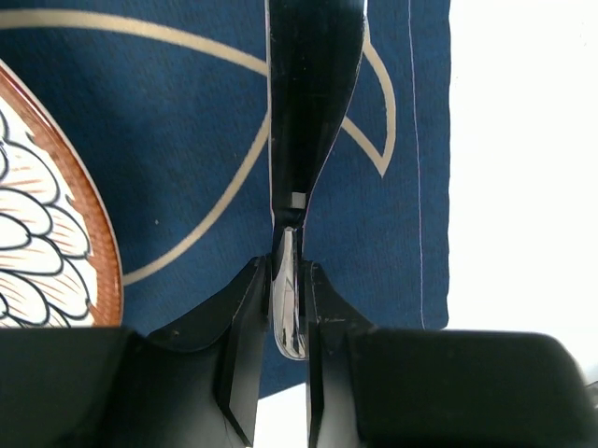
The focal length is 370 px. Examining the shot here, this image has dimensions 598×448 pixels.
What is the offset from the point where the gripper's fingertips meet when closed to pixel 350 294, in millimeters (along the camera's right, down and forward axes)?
(35, 21, 57)

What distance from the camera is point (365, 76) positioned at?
15.3 cm

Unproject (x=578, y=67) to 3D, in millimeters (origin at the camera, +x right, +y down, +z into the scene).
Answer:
(140, -80, 182)

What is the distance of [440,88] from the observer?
0.165m

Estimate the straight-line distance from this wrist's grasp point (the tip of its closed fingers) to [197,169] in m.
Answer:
0.054

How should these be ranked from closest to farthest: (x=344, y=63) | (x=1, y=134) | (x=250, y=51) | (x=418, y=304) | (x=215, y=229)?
(x=344, y=63), (x=1, y=134), (x=250, y=51), (x=215, y=229), (x=418, y=304)

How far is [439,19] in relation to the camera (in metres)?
0.151

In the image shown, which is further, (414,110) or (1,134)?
(414,110)

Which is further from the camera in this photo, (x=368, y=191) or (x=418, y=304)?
(x=418, y=304)

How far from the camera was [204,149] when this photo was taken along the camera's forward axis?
14.9 centimetres

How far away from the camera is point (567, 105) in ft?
0.622

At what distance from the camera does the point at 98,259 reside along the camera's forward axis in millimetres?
127

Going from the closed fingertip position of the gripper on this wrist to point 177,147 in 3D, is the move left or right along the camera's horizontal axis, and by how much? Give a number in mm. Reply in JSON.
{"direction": "left", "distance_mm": 42}

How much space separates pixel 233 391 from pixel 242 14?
0.124 meters

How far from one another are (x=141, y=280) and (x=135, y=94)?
3.19 inches

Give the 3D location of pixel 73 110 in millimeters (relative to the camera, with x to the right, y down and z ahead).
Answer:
(-81, -42, 130)

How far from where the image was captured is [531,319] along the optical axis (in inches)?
10.80

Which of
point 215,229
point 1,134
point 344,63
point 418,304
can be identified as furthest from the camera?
point 418,304

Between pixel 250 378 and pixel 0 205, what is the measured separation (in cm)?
11.0

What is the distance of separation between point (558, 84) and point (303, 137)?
15.9 cm

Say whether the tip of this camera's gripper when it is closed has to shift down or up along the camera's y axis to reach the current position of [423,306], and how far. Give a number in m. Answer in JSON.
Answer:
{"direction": "down", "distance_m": 0.033}

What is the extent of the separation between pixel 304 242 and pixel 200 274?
52mm

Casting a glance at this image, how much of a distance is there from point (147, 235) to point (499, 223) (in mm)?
193

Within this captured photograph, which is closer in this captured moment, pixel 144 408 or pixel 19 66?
pixel 144 408

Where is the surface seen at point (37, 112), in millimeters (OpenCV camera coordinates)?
(-70, -31, 98)

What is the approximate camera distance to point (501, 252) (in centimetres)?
22.8

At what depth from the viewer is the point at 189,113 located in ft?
0.463
